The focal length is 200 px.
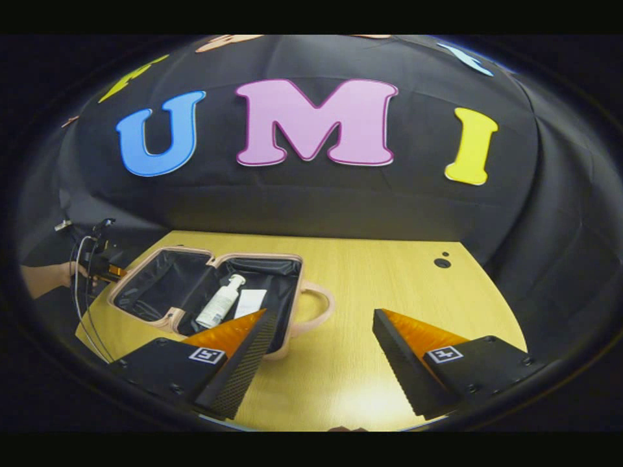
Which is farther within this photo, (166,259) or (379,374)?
(166,259)

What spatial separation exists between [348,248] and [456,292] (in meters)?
0.361

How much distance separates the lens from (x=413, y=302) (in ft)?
1.272

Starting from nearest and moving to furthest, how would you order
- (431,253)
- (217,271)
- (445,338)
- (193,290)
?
1. (445,338)
2. (193,290)
3. (217,271)
4. (431,253)

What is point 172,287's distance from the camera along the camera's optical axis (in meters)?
0.380

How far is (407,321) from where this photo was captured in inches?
4.34

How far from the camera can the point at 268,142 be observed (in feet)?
1.406

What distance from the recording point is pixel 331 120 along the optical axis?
1.252ft

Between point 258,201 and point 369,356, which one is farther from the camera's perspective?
point 258,201

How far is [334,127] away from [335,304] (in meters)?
0.458

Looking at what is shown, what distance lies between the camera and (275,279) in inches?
17.80

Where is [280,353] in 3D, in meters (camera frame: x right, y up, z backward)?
(-0.054, -0.220, -0.260)

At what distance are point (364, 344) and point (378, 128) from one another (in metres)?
0.530

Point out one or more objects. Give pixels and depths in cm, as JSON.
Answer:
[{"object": "white tube", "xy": [250, 302], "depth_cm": 38.2}, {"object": "pump bottle", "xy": [220, 302], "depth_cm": 34.3}]

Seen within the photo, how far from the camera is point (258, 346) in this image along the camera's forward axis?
97 millimetres

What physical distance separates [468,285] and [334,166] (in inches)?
21.40

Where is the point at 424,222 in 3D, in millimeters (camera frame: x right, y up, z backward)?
(358, 46, -549)

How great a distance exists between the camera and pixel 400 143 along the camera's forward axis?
39.7 centimetres
